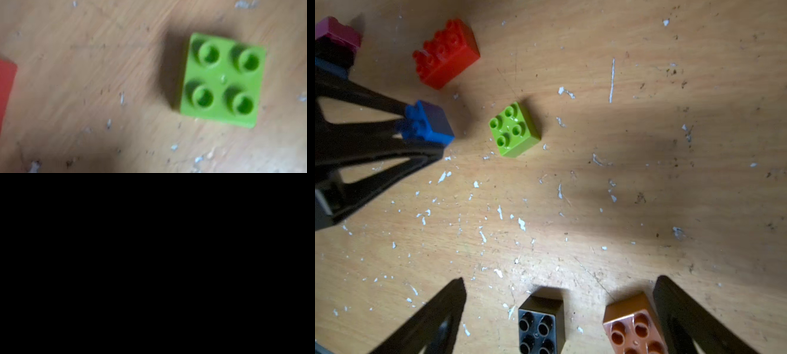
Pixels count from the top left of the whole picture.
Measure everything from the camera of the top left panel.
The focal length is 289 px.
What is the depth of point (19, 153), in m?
0.128
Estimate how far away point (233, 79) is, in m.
0.116
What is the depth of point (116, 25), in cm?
13.3
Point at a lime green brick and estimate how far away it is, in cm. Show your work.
Pixel: (220, 80)
Opposite edges: (216, 120), (229, 39)
Size in pixels = √((229 − 216)² + (120 − 39)²) = 82 px
True size ≈ 3.1 cm
Depth = focal length × true size / size in pixels = 289 × 3.1 / 82 = 10.9 cm
